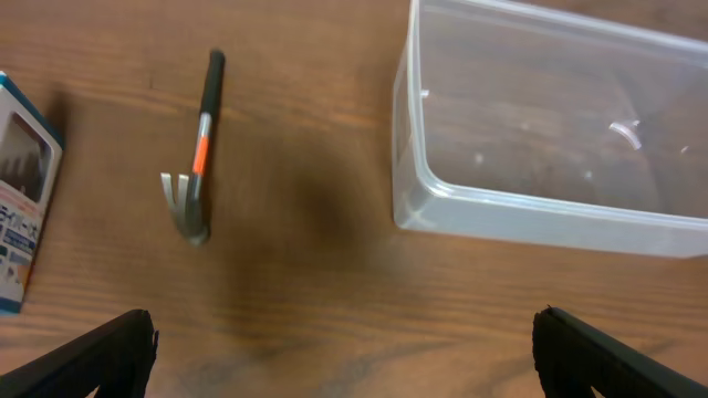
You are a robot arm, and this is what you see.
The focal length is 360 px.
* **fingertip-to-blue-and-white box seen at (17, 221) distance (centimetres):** 25.6
